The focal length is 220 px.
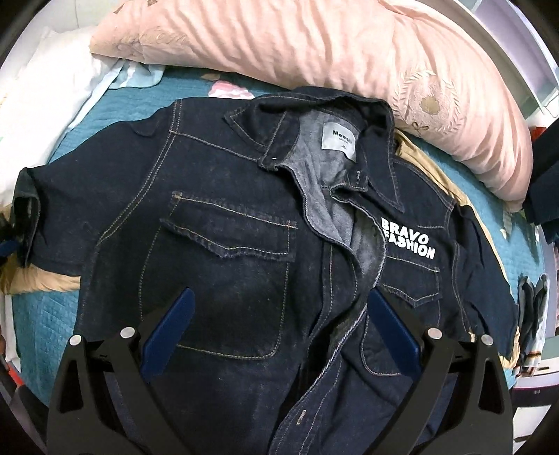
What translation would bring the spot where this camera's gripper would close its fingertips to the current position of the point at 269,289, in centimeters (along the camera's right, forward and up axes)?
(-0.9, 5.0, -1.3)

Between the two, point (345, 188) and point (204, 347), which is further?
point (345, 188)

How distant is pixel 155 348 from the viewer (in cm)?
6.7

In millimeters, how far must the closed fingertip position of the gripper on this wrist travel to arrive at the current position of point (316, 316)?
66

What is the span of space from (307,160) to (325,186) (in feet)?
0.120

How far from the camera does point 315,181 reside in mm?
229

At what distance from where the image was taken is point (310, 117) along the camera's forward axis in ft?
0.839

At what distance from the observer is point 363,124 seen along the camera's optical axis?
27.6 cm

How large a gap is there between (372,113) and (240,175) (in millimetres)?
211

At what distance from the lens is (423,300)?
207 millimetres

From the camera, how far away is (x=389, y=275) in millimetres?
210

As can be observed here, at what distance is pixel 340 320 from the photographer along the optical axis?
0.171 meters

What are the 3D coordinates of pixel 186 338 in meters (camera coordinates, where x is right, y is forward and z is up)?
(-0.074, 0.146, -0.085)

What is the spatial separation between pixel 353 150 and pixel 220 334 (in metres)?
0.256

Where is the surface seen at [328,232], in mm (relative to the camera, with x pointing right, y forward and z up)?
(49, 211, -2)

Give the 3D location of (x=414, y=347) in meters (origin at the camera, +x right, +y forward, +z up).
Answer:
(0.052, 0.064, -0.045)

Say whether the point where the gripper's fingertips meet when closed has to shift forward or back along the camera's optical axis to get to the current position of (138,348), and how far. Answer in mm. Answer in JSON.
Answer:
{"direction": "back", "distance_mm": 68}

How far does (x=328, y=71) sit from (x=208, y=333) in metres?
0.320

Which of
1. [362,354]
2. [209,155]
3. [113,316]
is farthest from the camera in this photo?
[209,155]

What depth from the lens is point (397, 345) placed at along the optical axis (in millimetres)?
76

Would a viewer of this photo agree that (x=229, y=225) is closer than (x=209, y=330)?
No

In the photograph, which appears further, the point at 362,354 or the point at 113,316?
the point at 362,354

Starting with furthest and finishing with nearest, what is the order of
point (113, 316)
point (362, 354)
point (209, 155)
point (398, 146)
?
point (398, 146) → point (209, 155) → point (362, 354) → point (113, 316)

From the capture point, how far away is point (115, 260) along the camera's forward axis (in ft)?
0.487

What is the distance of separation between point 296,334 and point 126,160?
248mm

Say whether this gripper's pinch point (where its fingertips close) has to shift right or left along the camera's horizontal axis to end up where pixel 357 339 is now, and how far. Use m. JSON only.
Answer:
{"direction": "right", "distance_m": 0.072}

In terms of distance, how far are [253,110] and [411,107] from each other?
0.739ft
